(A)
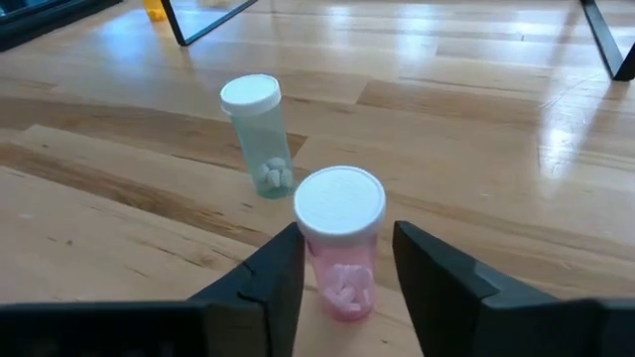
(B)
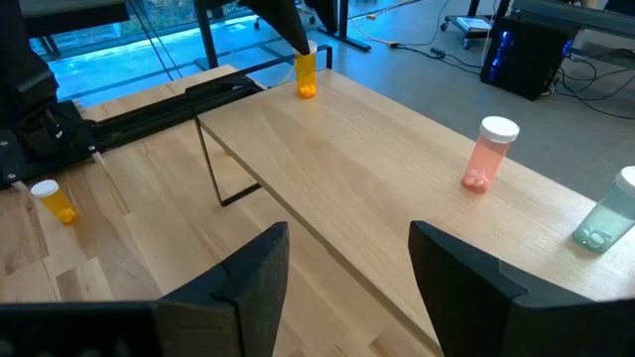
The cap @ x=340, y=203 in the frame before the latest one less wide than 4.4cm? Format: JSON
{"answer": true}
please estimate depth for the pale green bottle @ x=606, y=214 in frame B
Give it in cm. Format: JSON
{"answer_cm": 21.7}
